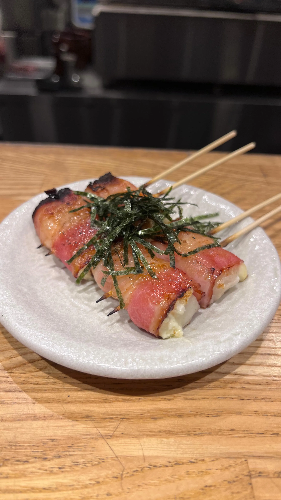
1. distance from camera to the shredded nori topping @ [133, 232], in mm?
237 millimeters
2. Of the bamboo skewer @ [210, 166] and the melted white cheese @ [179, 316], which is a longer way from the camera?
The bamboo skewer
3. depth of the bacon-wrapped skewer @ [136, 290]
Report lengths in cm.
21.0 centimeters
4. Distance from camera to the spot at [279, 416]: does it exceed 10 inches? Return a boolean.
False
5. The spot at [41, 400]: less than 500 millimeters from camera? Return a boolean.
True
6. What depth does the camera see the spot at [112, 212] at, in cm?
24.5 centimeters
